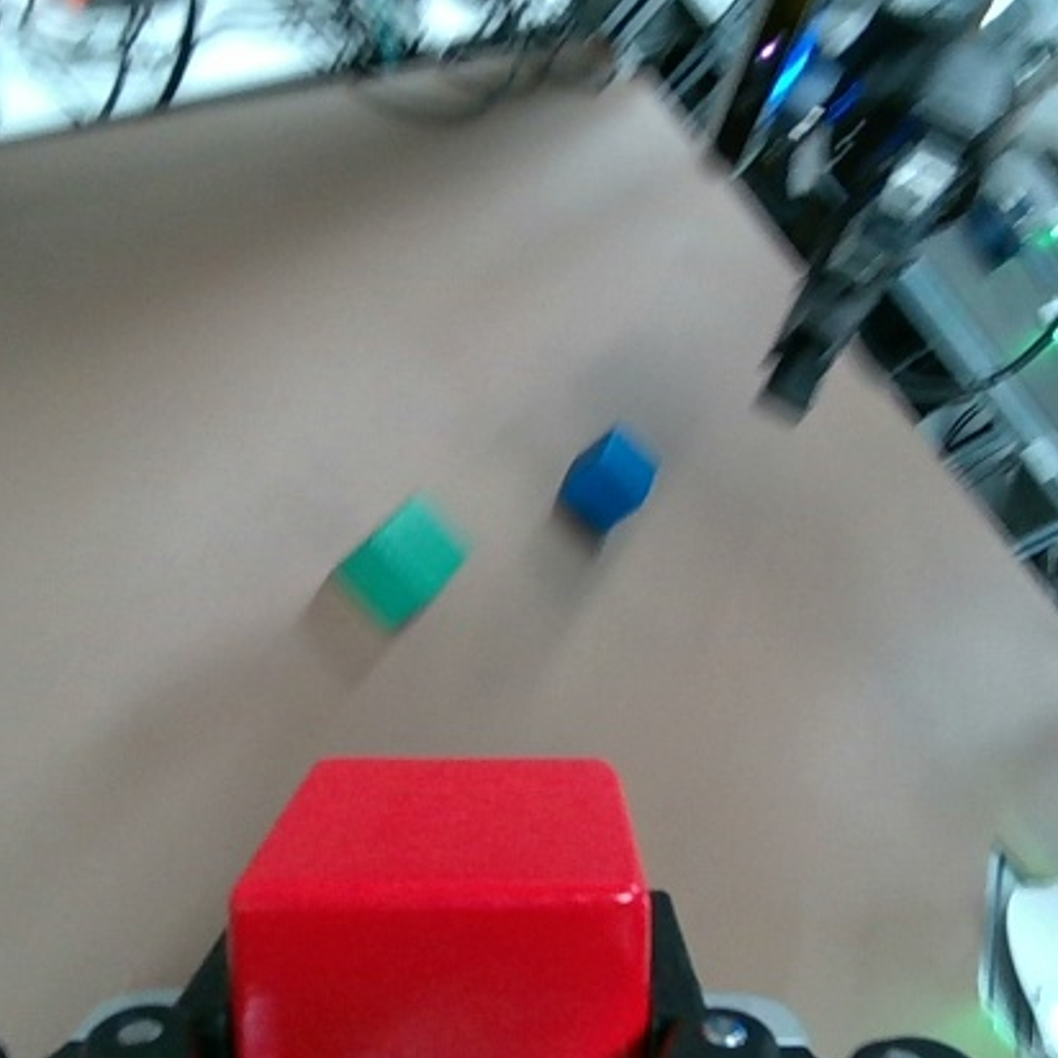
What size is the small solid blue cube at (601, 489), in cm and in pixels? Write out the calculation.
Physical size: about 7.5 cm
Edge pixels: (575, 516), (646, 445)
Size in pixels = sqrt((646 - 575)^2 + (516 - 445)^2) = 100 px
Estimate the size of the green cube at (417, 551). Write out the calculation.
Physical size: about 7.2 cm
Edge pixels: (362, 606), (448, 521)
Size in pixels = sqrt((448 - 362)^2 + (606 - 521)^2) = 121 px
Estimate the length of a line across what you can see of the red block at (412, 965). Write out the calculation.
Physical size: about 4.9 cm
Edge pixels: (232, 965), (648, 965)
Size in pixels = 648 - 232 = 416 px
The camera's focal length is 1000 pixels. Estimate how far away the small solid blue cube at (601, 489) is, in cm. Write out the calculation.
Depth = focal length * physical size / size in pixels = 1000 * 7.5 / 100 = 75.0 cm
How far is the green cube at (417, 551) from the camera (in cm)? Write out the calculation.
Depth = focal length * physical size / size in pixels = 1000 * 7.2 / 121 = 59.5 cm
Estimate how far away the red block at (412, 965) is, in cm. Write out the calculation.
Depth = focal length * physical size / size in pixels = 1000 * 4.9 / 416 = 11.8 cm
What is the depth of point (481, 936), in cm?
11.5
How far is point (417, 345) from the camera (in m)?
0.744
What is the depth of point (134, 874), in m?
0.435
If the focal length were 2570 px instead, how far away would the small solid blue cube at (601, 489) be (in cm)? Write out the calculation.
Depth = focal length * physical size / size in pixels = 2570 * 7.5 / 100 = 192.8 cm
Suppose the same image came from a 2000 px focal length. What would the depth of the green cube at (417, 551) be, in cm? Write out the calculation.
Depth = focal length * physical size / size in pixels = 2000 * 7.2 / 121 = 119.0 cm
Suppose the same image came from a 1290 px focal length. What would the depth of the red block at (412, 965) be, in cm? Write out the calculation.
Depth = focal length * physical size / size in pixels = 1290 * 4.9 / 416 = 15.2 cm
